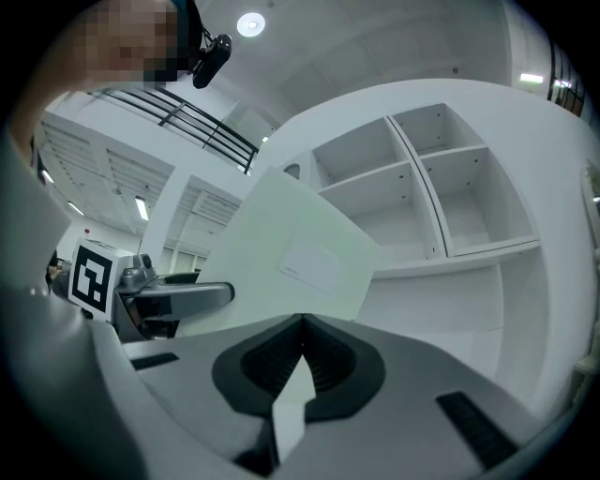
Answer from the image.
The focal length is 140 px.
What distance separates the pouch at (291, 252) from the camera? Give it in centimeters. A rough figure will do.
18 cm.
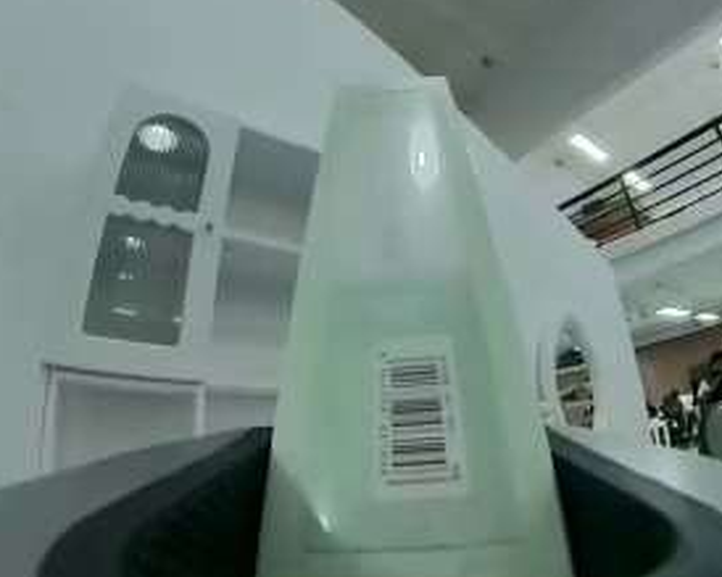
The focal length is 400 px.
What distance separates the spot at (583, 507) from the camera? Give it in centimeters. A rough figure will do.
8 cm.
